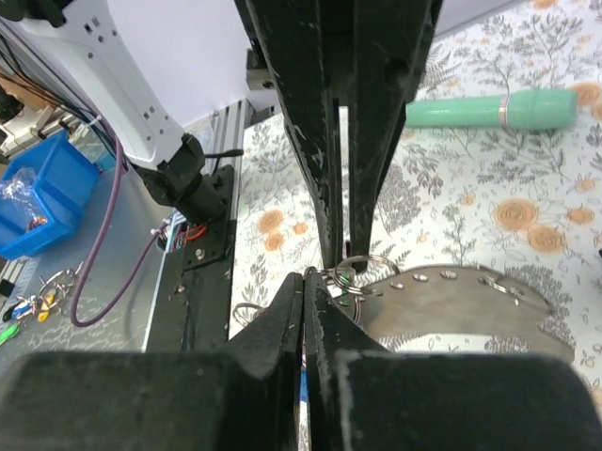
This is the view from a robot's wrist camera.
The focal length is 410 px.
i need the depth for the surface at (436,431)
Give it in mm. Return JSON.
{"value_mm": 29}

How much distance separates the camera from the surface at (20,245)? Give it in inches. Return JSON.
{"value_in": 30.5}

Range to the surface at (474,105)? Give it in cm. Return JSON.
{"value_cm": 47.6}

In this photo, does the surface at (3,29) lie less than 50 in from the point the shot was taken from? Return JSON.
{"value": true}

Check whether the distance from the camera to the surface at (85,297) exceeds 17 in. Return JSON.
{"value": true}

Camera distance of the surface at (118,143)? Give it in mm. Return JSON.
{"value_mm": 524}

